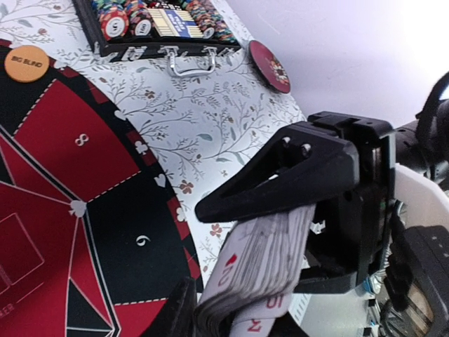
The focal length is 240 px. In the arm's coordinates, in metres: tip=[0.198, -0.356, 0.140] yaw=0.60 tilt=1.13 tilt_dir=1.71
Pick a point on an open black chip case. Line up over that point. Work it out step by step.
Open black chip case: at (154, 21)
Going straight down, the gripper lands at: (223, 286)
Offset right in the picture ~ -0.036 m
Offset up in the picture ~ 0.323 m
Picture right, in the arm's axes = (cos(yaw), sin(yaw)) = (cos(0.60), sin(0.60)) = (0.825, 0.565)
Picture up, in the arm's axes = (-sin(yaw), cos(yaw)) = (-0.565, 0.825)
Move = offset right * picture right + offset up * picture up = -0.036 * (0.825, 0.565) + 0.323 * (-0.565, 0.825) = (-0.212, 0.246) m
New position = tip + move = (0.198, -0.356) + (-0.212, 0.246) = (-0.014, -0.110) m
Distance to move = sqrt((-0.212)**2 + 0.246**2) = 0.325 m
Lined up to begin with (within 0.02 m)? 0.325 >= 0.02, so no
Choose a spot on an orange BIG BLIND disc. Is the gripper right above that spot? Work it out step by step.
Orange BIG BLIND disc: at (27, 63)
Going straight down, the gripper lands at: (223, 286)
Offset right in the picture ~ -0.147 m
Offset up in the picture ~ 0.171 m
Picture right, in the arm's axes = (cos(yaw), sin(yaw)) = (cos(0.60), sin(0.60)) = (0.825, 0.565)
Picture up, in the arm's axes = (-sin(yaw), cos(yaw)) = (-0.565, 0.825)
Move = offset right * picture right + offset up * picture up = -0.147 * (0.825, 0.565) + 0.171 * (-0.565, 0.825) = (-0.218, 0.058) m
New position = tip + move = (0.198, -0.356) + (-0.218, 0.058) = (-0.020, -0.298) m
Distance to move = sqrt((-0.218)**2 + 0.058**2) = 0.226 m
Lined up (within 0.02 m)? 0.226 >= 0.02, so no
